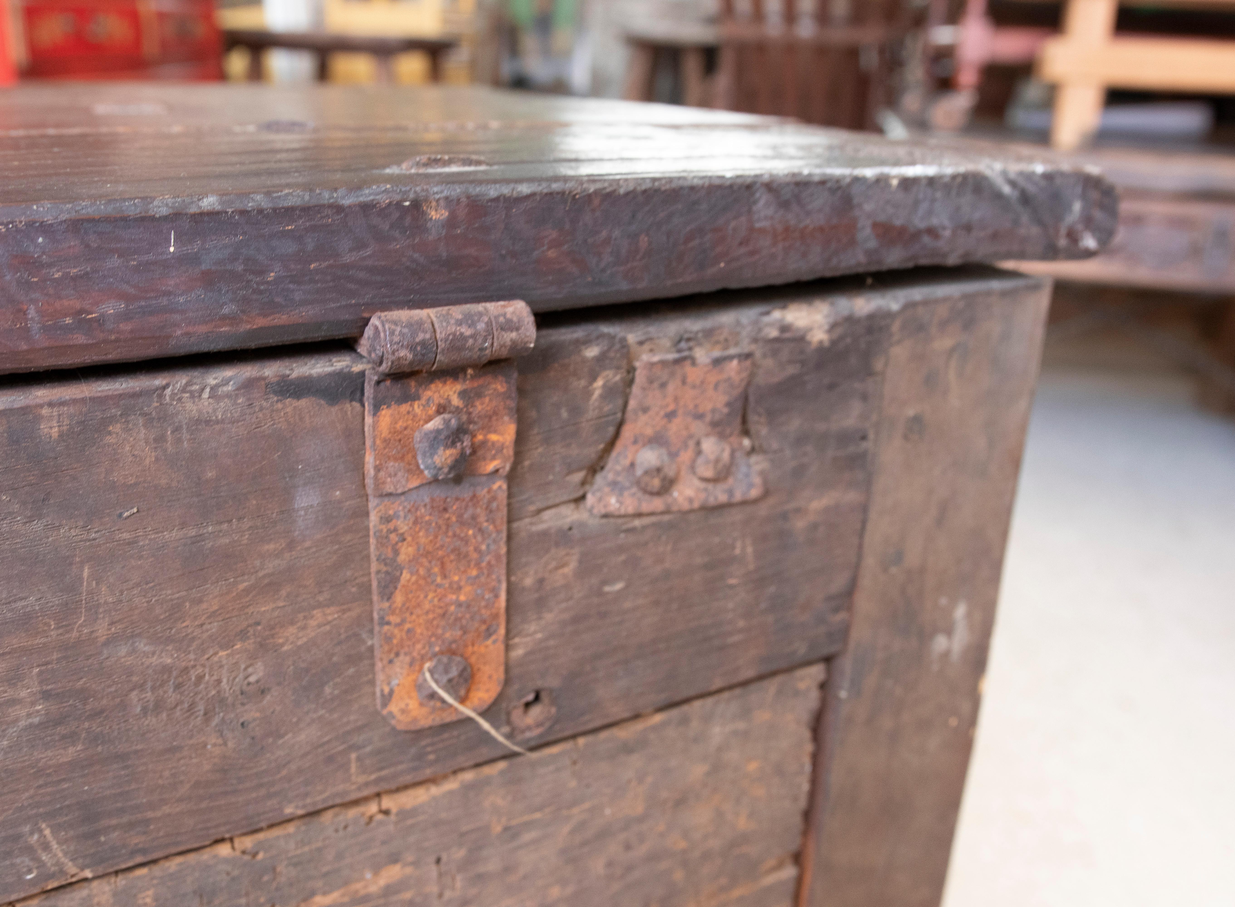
**What is the distance between the camera and point (590, 366) in cm? A rough figure will do. Answer in a sentence.**
I'd say 37 centimeters.

**Find the real distance, not the image one, between the white string at pixel (473, 716) and point (290, 773). Measure in cm. A rough figure will do. Tell me briefly.**
Around 5 centimeters, point to point.

**The white string is how far from the camera in cm? A rough figure will do. Tell me briefly.**
Roughly 38 centimeters.

